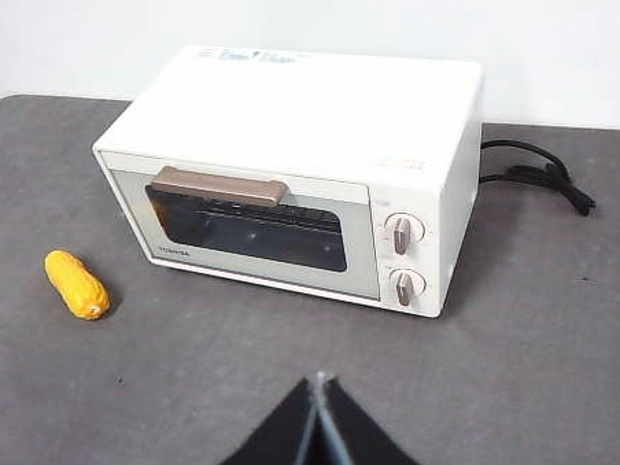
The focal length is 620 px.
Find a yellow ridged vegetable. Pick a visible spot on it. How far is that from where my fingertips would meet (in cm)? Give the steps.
Where the fingertips would meet: at (321, 392), depth ≈ 13.4 cm
Yellow ridged vegetable: at (84, 295), depth ≈ 71.5 cm
Forward = object depth - fingertip depth = 71.5 - 13.4 = 58.1 cm
Right of the fingertips ≈ -27.4 cm
Down from the fingertips ≈ 0.0 cm
Distance = sqrt(forward^2 + right^2 + down^2) = sqrt(58.1^2 + (-27.4)^2 + 0.0^2) = 64.2 cm
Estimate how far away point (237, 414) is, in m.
0.63
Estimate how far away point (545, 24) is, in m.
0.78
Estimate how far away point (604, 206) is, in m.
0.76
